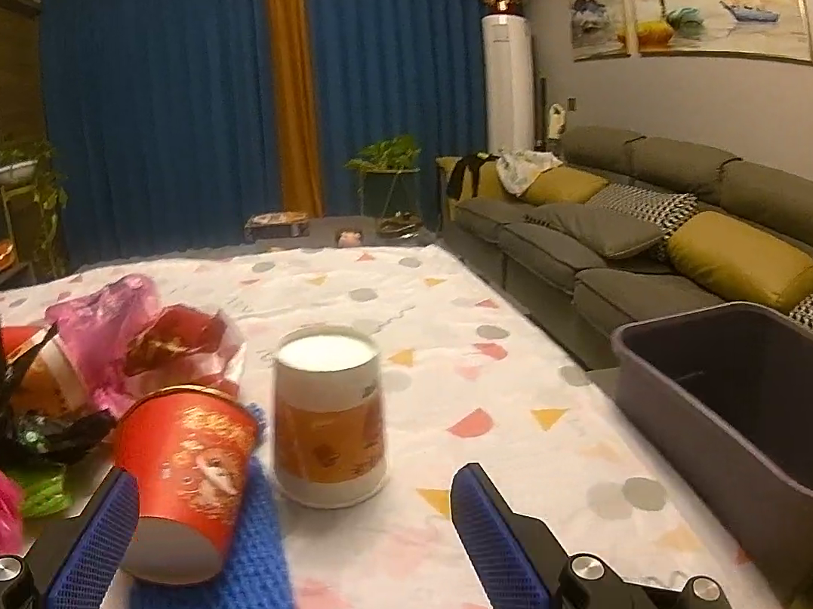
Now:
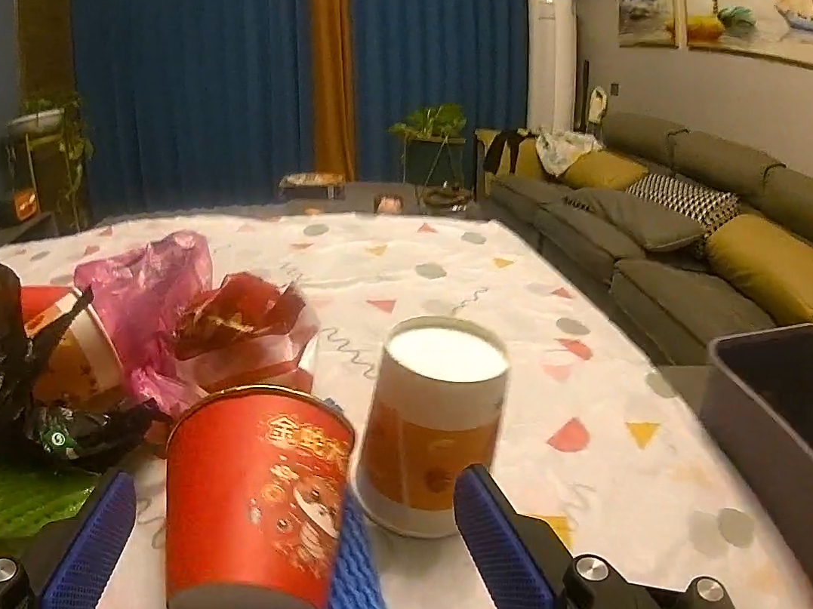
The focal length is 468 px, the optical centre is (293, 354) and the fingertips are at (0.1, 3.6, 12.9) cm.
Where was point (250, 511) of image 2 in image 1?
[163, 472]
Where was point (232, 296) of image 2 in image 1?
[170, 323]
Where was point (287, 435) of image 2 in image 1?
[195, 420]
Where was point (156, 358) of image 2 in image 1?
[114, 380]
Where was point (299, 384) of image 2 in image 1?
[221, 389]
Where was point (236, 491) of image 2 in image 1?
[154, 460]
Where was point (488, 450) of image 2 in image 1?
[371, 432]
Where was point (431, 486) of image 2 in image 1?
[322, 461]
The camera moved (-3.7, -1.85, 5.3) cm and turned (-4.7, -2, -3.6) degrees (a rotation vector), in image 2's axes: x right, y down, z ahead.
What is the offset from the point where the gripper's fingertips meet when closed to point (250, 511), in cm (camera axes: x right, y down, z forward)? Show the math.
Match in image 1: (163, 472)
Lens distortion: small
With the camera's turn undone = (163, 472) rotated by (4.7, 2, 3.6) degrees = (177, 423)
Shift in y = 423 - 511 = -88 px
Pixels from centre = 423 - 354 = 69 px
Depth = (focal length * move down - pixels from centre * move ahead) / shift = (468 * (-1.85) - 69 * 5.3) / (-88) = (-865.8 - 365.7) / (-88) = -1231.5 / (-88) = 14.0 cm
Right of the camera ~ -1.3 cm
Down from the camera ~ 4.9 cm
From the fingertips = (right, down, depth) - fingertips = (-1.3, 4.9, 14.0) - (0.1, 3.6, 12.9) = (-1.4, 1.3, 1.1) cm
If I closed now, would that point be between the fingertips? maybe
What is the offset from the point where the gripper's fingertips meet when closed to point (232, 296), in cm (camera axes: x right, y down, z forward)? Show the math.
Match in image 1: (170, 323)
Lens distortion: too large to triangulate
Depth by eye ~ 25.0 cm
Right of the camera = (x - centre x) * depth / focal length = (232 - 293) * 25.0 / 468 = -3.3 cm
Down from the camera = (y - centre y) * depth / focal length = (296 - 354) * 25.0 / 468 = -3.1 cm
From the fingertips = (right, down, depth) - fingertips = (-3.3, -3.1, 25.0) - (0.1, 3.6, 12.9) = (-3.4, -6.7, 12.1) cm
If I closed now, would that point be between the fingertips? no
